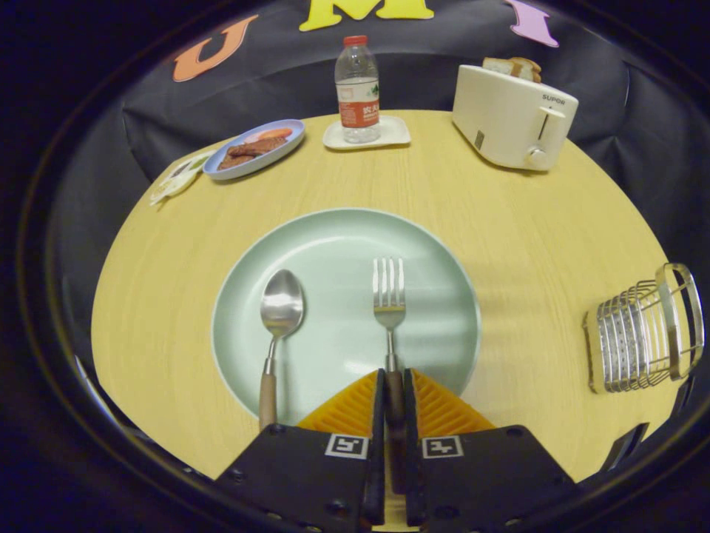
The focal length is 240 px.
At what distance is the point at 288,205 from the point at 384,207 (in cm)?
11.8

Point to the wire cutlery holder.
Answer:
(641,329)

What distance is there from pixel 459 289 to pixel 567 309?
11.5 centimetres

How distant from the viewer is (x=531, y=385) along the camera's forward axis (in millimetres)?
121

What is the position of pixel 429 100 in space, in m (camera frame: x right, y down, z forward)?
(0.164, -0.511, 0.456)

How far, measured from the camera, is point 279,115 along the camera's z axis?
0.52 m

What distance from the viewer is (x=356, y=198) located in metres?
0.26

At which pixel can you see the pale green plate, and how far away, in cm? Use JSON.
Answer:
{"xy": [431, 244], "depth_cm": 18.2}

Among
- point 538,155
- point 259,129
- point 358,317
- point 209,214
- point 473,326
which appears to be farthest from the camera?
point 259,129

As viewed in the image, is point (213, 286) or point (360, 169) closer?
point (213, 286)

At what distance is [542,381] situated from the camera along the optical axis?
119 millimetres

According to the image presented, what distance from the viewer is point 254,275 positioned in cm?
20.6

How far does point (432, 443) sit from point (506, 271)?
0.594ft

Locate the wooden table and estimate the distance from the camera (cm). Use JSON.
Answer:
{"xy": [528, 215], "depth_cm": 21.6}

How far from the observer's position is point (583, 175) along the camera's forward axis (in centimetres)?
24.8

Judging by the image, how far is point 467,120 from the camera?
284 mm

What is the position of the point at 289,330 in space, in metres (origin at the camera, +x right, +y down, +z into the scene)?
(-0.052, 0.055, 0.172)

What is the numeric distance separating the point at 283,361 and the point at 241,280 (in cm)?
8.9

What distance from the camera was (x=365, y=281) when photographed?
195 mm

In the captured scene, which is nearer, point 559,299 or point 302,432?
point 302,432
